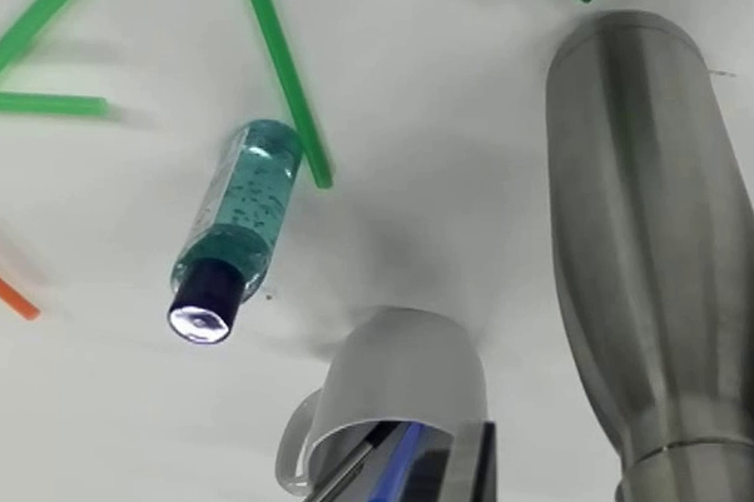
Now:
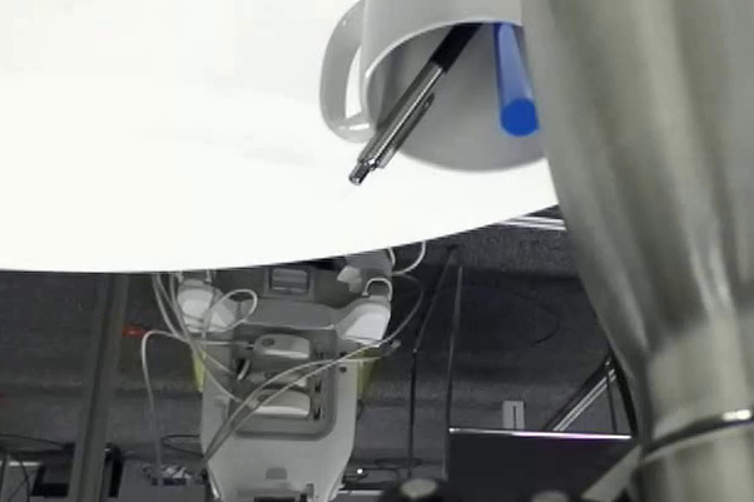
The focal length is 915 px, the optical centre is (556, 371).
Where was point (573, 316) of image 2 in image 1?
out of view
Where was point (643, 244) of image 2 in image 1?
moved
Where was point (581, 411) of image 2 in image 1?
out of view
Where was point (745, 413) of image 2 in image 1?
moved
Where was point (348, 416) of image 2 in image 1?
out of view
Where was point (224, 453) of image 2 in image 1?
out of view
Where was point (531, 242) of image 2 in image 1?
out of view
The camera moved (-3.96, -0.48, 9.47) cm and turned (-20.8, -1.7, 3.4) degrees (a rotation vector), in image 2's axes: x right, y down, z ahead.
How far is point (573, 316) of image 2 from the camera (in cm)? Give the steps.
Same point in image 1: out of view, so can't triangulate
Depth: about 332.8 cm
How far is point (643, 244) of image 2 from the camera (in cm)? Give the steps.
Same point in image 1: it moved, so can't triangulate
Depth: about 12.8 cm
